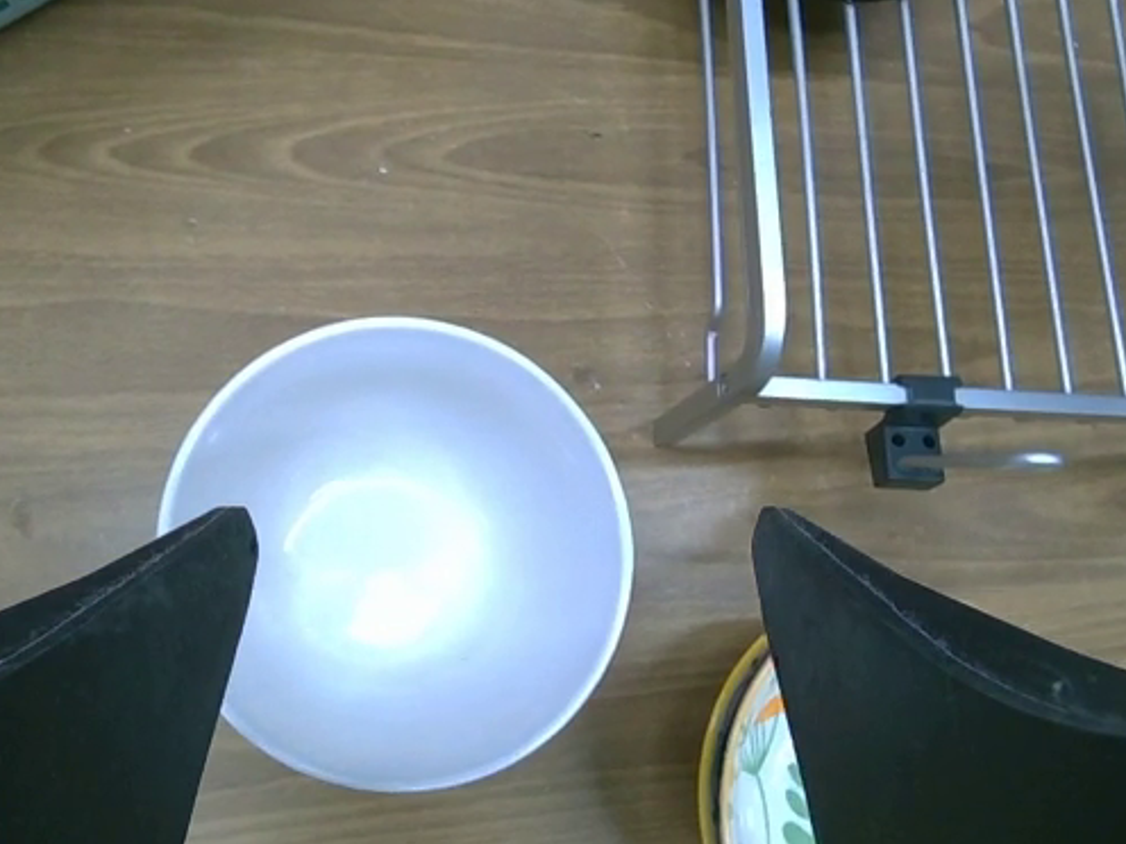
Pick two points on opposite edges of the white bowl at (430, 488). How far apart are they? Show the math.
True size ~ 11.5 cm
Edges: (327, 328), (483, 773)
Size in the image = sqrt((483 - 327)**2 + (773 - 328)**2) = 472 px
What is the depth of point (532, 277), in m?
0.332
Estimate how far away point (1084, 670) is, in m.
0.080
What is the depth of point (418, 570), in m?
0.278
